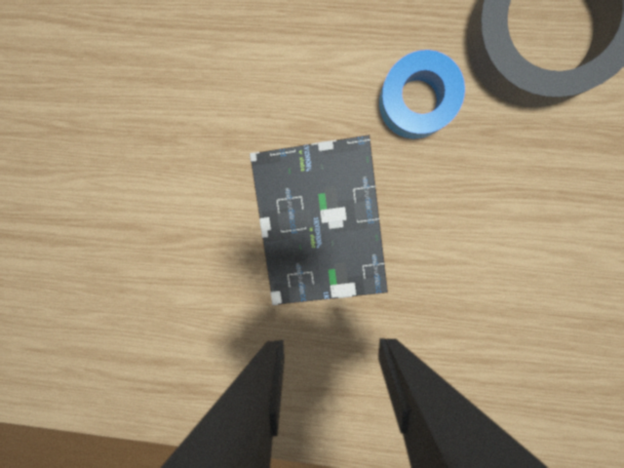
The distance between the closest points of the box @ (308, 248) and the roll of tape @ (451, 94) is 2 centimeters.
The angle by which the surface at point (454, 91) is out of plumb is 90 degrees.
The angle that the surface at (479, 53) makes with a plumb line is 0 degrees.
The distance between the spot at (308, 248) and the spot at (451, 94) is 16 centimeters.
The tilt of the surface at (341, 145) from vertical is 89 degrees.
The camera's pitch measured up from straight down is 7 degrees.
